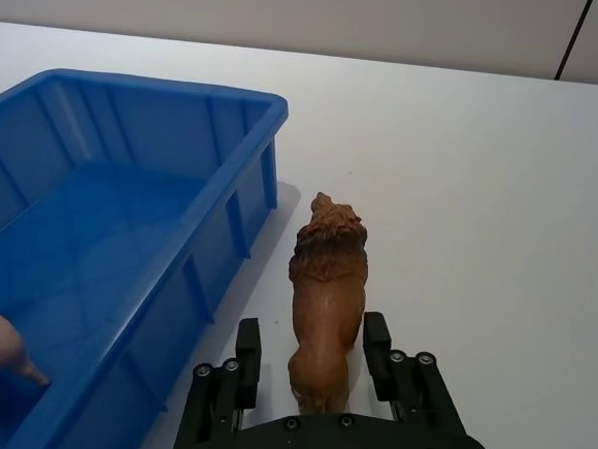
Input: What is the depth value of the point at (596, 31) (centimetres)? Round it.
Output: 39 centimetres
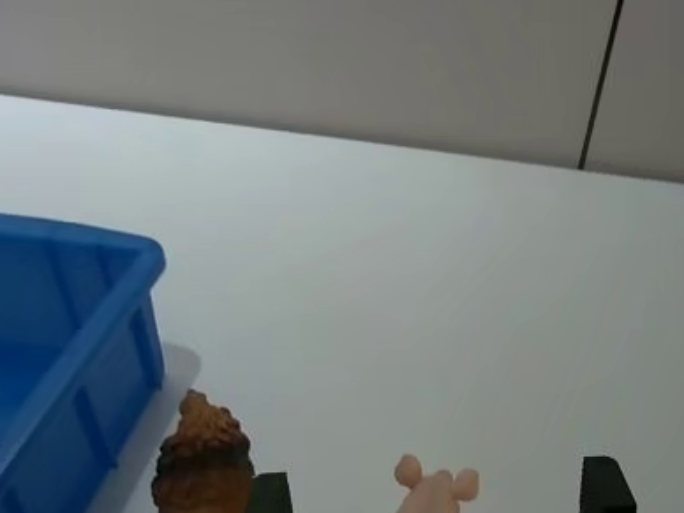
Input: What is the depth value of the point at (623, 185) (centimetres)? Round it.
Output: 49 centimetres
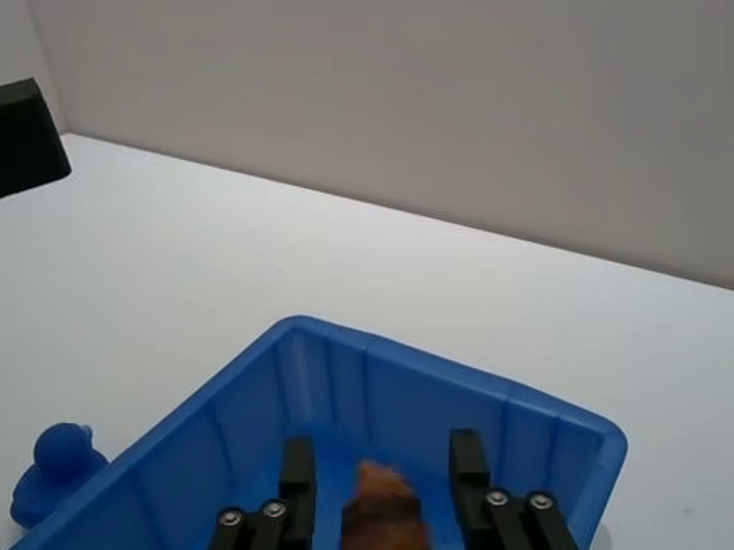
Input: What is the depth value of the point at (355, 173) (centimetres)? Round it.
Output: 60 centimetres
